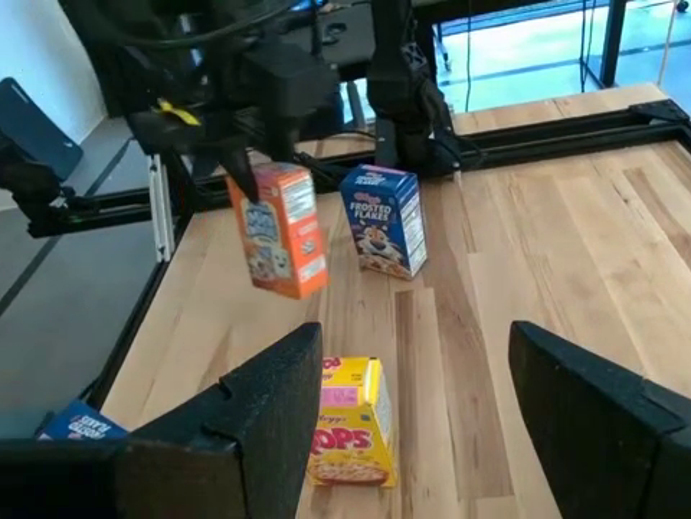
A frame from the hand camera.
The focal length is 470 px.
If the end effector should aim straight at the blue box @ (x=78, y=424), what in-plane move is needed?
Left 8.7 inches, down 6.6 inches

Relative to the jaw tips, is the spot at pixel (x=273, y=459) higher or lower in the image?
Lower

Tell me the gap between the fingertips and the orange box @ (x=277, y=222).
13.5 inches

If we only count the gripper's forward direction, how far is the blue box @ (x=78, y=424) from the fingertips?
6.6 inches

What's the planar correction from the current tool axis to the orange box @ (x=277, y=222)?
Left 4.1 inches, down 2.5 inches

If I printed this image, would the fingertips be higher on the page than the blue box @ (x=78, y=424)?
Yes

